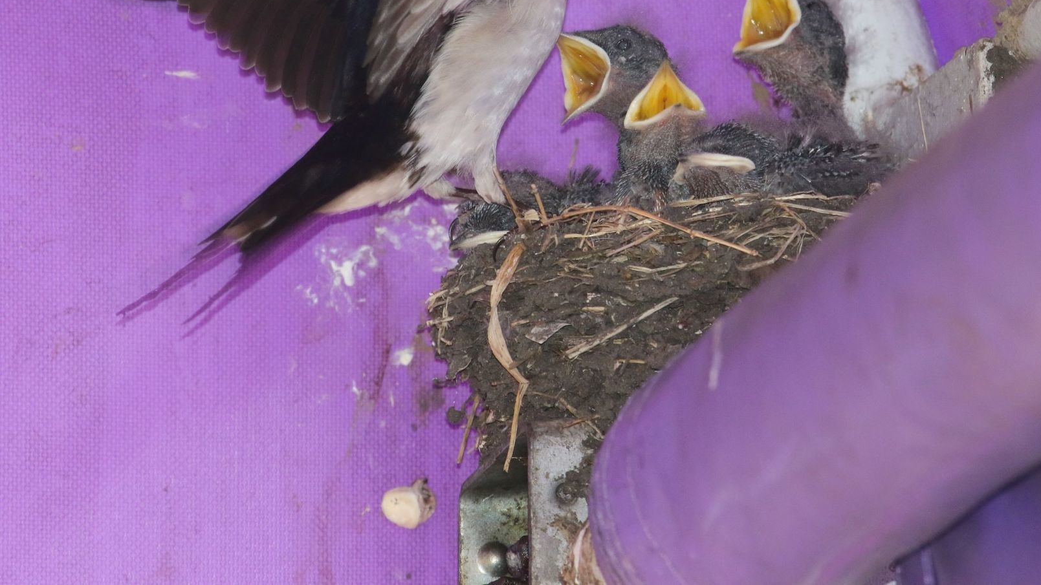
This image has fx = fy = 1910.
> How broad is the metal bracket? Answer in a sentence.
From the image, the width of the metal bracket is estimated at 34 millimetres.
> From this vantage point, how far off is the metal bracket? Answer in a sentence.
In this image, the depth of the metal bracket is roughly 576 millimetres.
